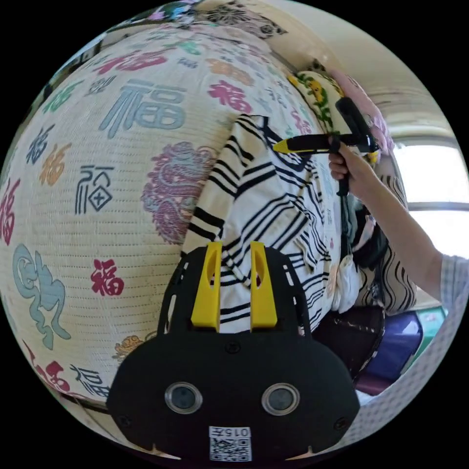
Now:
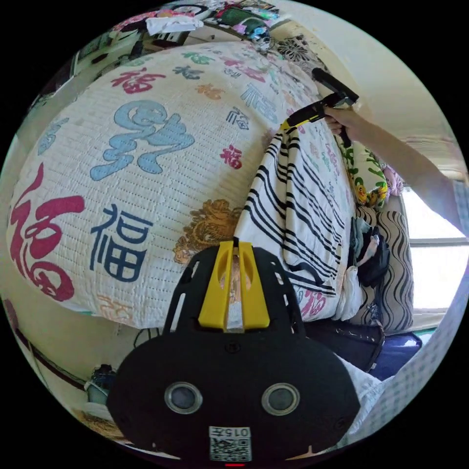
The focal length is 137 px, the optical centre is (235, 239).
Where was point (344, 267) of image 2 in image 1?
[336, 264]
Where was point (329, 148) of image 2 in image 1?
[297, 117]
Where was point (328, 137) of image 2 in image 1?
[294, 100]
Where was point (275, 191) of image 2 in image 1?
hidden
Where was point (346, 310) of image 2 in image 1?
[343, 304]
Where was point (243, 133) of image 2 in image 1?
[103, 217]
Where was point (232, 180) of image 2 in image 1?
[122, 313]
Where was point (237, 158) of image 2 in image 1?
[111, 278]
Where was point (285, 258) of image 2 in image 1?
hidden
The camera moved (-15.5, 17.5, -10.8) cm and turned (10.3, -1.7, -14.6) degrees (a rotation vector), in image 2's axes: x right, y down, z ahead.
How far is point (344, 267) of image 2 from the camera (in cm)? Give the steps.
In image 1: (336, 264)
Lens distortion: too large to triangulate
Estimated depth ≈ 58.7 cm
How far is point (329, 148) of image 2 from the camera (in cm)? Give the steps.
In image 1: (297, 117)
Lens distortion: too large to triangulate
Estimated depth ≈ 56.3 cm
